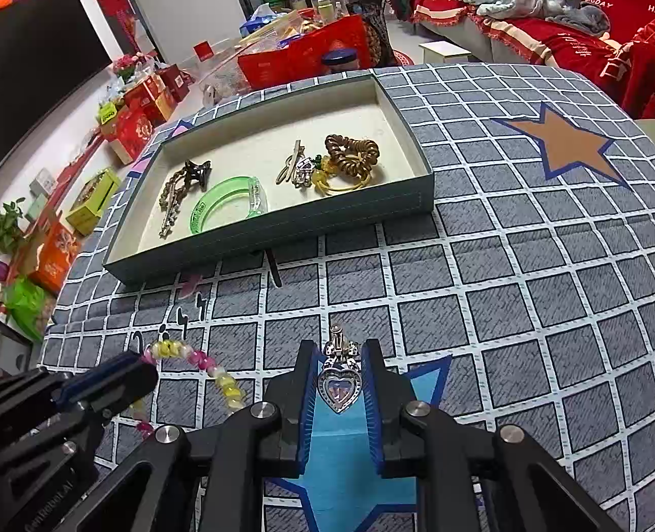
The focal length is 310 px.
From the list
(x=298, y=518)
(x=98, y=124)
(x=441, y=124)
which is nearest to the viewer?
(x=298, y=518)

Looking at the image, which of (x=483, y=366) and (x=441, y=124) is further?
(x=441, y=124)

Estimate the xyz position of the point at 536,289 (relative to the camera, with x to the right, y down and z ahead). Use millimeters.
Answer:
(132, 15, 167)

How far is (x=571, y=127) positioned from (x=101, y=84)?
3.260 metres

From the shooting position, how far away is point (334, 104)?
339mm

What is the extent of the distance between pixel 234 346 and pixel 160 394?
70 millimetres

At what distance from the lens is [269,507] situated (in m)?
0.132

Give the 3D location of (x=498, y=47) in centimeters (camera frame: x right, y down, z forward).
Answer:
(75.7, -99.4, 99.1)

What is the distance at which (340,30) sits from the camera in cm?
64.5

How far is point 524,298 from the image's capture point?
166mm

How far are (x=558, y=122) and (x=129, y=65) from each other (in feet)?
10.835

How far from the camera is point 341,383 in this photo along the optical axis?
0.122 metres

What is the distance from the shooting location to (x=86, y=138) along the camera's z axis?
1752mm

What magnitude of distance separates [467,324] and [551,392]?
67 millimetres

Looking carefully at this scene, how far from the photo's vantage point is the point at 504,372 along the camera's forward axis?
0.146 metres

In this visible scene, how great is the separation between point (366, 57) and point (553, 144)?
662 millimetres

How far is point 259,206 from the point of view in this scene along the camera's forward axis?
0.811 ft

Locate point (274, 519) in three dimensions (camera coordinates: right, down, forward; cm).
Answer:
(-3.0, 13.8, 12.8)

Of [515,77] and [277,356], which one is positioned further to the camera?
[515,77]

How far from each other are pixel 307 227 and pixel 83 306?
26.7cm

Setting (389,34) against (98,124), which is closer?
(98,124)

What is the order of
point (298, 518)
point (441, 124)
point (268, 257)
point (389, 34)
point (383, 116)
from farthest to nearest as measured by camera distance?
point (389, 34), point (383, 116), point (441, 124), point (268, 257), point (298, 518)

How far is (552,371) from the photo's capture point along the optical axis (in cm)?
13.7
